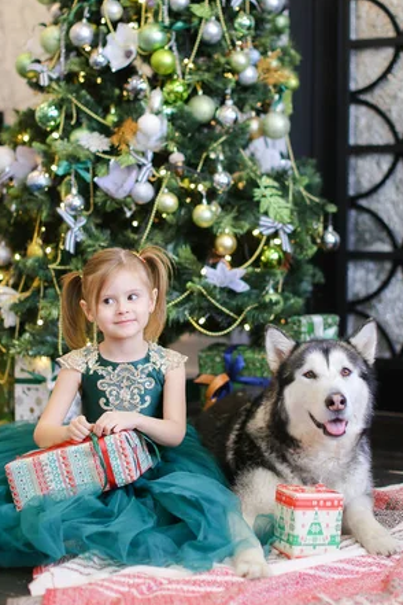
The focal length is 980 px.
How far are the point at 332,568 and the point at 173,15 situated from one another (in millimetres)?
2126

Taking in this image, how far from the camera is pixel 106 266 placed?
97.6 inches

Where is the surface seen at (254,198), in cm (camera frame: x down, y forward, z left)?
(-38, 358, -19)

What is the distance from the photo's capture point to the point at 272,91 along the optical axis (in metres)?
3.73

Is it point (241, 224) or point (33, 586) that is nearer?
point (33, 586)

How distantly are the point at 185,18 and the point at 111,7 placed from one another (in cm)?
28

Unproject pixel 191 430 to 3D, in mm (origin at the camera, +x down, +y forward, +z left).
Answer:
(367, 2837, 30)

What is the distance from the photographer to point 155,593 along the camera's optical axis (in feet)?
6.58

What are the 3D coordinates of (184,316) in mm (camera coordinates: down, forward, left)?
(49, 3492, 61)

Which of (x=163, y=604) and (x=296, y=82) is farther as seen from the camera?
(x=296, y=82)

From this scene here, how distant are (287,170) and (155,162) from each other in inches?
20.0

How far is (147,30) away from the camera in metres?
3.37

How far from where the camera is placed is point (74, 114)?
11.5 ft

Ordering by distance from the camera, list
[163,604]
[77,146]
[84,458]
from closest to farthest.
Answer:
[163,604], [84,458], [77,146]

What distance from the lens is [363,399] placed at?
239 cm

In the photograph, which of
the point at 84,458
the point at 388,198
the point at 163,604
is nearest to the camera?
the point at 163,604

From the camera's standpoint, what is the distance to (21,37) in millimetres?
5434

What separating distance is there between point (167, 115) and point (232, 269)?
1.96 ft

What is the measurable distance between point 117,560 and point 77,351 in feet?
1.96

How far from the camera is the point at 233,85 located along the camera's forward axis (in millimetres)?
3573

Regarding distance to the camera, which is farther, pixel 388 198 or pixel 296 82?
pixel 388 198

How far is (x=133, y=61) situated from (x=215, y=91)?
0.32m

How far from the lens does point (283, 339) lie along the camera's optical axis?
97.9 inches
